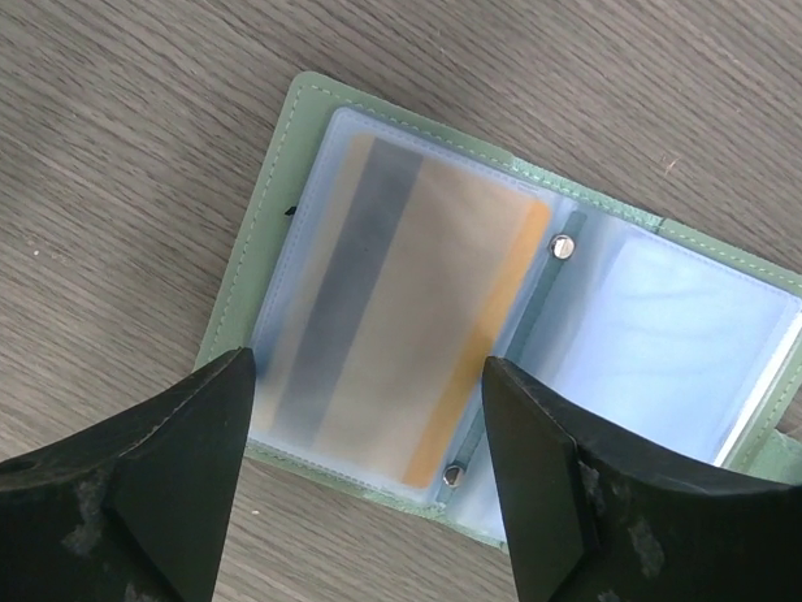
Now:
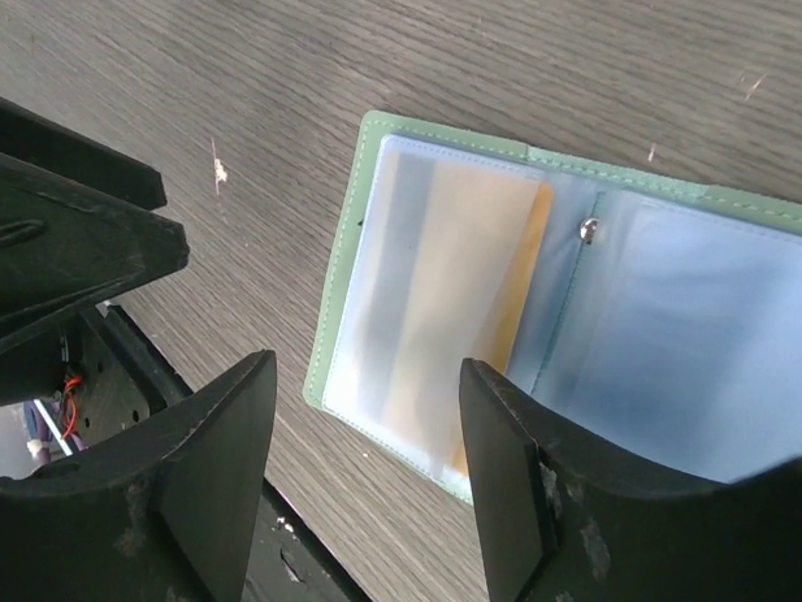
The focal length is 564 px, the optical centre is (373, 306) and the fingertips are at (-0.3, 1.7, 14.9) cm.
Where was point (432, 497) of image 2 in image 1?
[350, 539]
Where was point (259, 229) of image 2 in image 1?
[63, 231]
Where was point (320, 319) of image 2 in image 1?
[205, 341]
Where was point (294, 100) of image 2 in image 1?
[143, 56]
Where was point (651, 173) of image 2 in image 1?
[617, 200]
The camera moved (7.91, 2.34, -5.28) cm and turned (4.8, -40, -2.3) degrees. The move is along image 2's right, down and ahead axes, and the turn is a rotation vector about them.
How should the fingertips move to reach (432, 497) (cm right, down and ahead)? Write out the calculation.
Same point in image 1: (350, 539)
Lens distortion: small
Without the rotation = (350, 539) rotated by (-4.8, 40, 2.3) degrees = (803, 677)
Shift in x = 803 - 432 = 371 px
Pixels from centre = 803 - 373 = 430 px
Depth = (focal length × move right - pixels from centre × move ahead) / shift = (564 × 7.91 - 430 × (-5.28)) / 371 = (4461.24 - (-2270.4)) / 371 = 6731.64 / 371 = 18.1 cm
Right of the camera = (x - centre x) × depth / focal length = (432 - 373) × 18.1 / 564 = 1.9 cm
Down from the camera = (y - centre y) × depth / focal length = (497 - 306) × 18.1 / 564 = 6.1 cm
Offset = (right, down, depth) - fingertips = (1.9, 6.1, 18.1) - (-0.3, 1.7, 14.9) = (2.2, 4.4, 3.2) cm
Would the fingertips close on that exact spot? no
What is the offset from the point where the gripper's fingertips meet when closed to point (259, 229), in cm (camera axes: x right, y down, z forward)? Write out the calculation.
Same point in image 1: (63, 231)
Lens distortion: small
Without the rotation = (63, 231) rotated by (-4.8, 40, 2.3) degrees = (487, 283)
Shift in x = 487 - 259 = 228 px
Pixels from centre = 487 - 373 = 114 px
Depth = (focal length × move right - pixels from centre × move ahead) / shift = (564 × 7.91 - 114 × (-5.28)) / 228 = (4461.24 - (-601.92)) / 228 = 5063.16 / 228 = 22.2 cm
Right of the camera = (x - centre x) × depth / focal length = (259 - 373) × 22.2 / 564 = -4.5 cm
Down from the camera = (y - centre y) × depth / focal length = (229 - 306) × 22.2 / 564 = -3.0 cm
Offset = (right, down, depth) - fingertips = (-4.5, -3.0, 22.2) - (-0.3, 1.7, 14.9) = (-4.2, -4.7, 7.3) cm
Would the fingertips close on that exact spot? no
